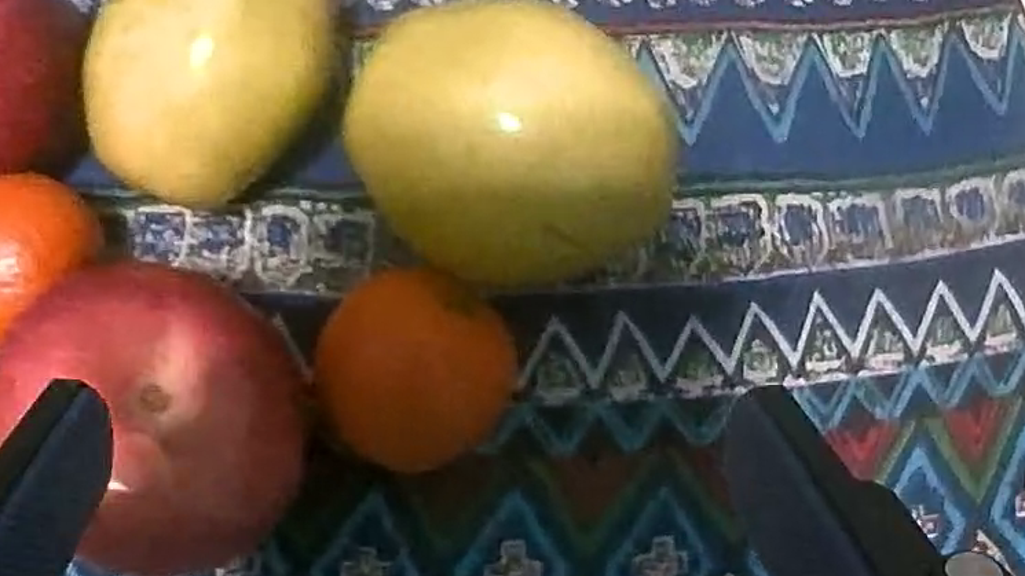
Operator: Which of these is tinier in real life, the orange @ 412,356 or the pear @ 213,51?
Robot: the orange
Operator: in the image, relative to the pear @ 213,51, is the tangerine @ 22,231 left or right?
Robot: left
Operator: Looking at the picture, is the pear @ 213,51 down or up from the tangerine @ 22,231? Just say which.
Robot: up
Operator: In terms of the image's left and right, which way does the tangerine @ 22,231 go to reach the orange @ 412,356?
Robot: right
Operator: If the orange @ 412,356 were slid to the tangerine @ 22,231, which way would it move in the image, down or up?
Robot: up
